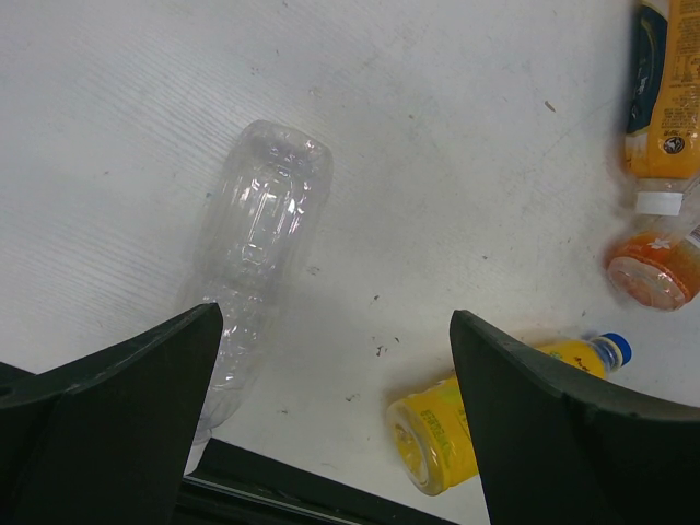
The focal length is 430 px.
[request] Which lies at a smaller distance from the gripper's fingertips, the yellow-labelled bottle near (429, 427) or the blue cap near (616, 338)?
[reply] the yellow-labelled bottle
[request] In image coordinates, must the yellow-labelled bottle near (429, 427) move up or down to reach the white cap near (652, 202)?
[reply] up
[request] Horizontally in the image, which side of the white cap near (652, 202) is the gripper on?
[reply] left
[request] Would 10 centimetres of travel straight ahead put the fingertips further forward than the white cap near (652, 202)? True or false?
[reply] false
